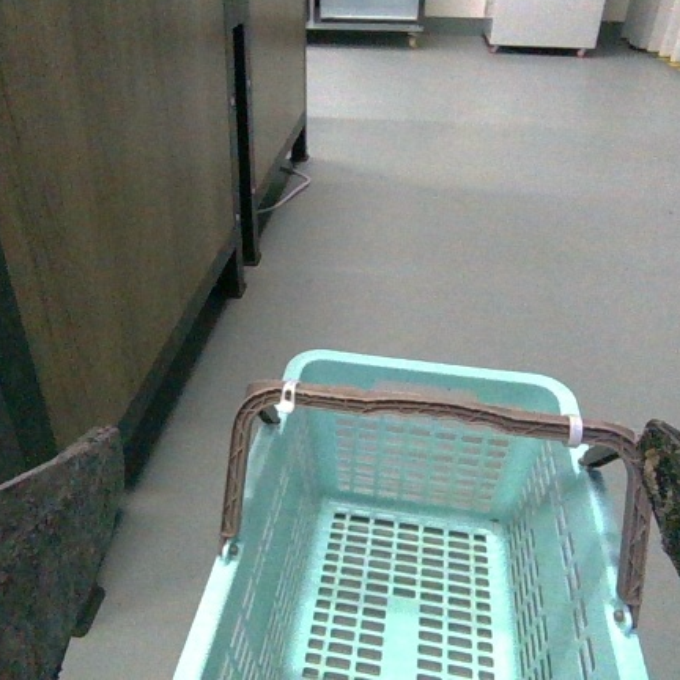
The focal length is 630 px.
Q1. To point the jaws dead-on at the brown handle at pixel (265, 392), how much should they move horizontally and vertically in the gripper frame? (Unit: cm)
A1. 4.2 centimeters left and 20.6 centimeters down

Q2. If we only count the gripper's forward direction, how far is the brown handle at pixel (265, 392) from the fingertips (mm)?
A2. 277 millimeters

